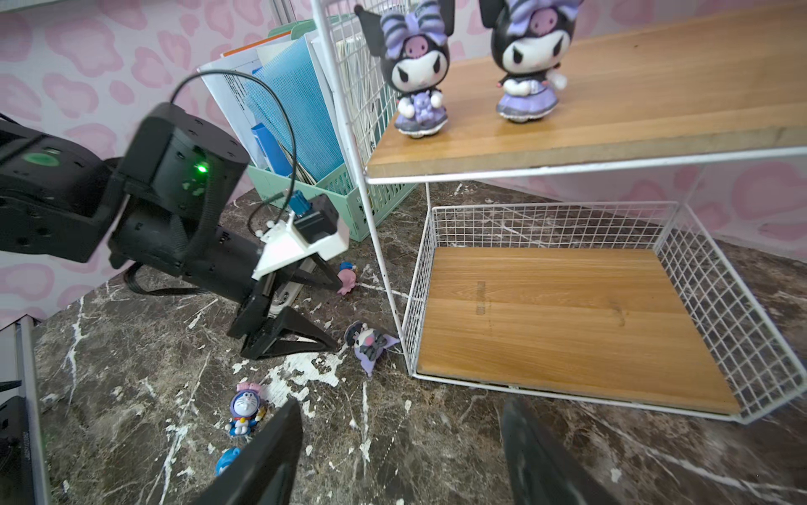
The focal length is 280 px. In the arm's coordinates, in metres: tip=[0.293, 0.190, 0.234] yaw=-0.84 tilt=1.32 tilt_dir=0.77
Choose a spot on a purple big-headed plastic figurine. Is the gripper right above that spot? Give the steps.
Purple big-headed plastic figurine: at (407, 39)
Spot straight below the gripper: below the image
Error right in the image ≈ 0.014 m
Error up in the image ≈ 0.130 m
Image right, in the arm's axes = (cos(yaw), sin(yaw)) = (cos(-0.84), sin(-0.84)) = (0.667, -0.745)
Image up, in the arm's axes = (-sin(yaw), cos(yaw)) = (0.745, 0.667)
Move = error right × image right + error up × image up = 0.014 × (0.667, -0.745) + 0.130 × (0.745, 0.667) = (0.106, 0.076) m
New position = tip + move = (0.293, 0.190) + (0.106, 0.076) = (0.399, 0.266) m
Length of the move = √(0.106² + 0.076²) = 0.130 m
Lined up (within 0.02 m)? 0.130 ≥ 0.02, so no
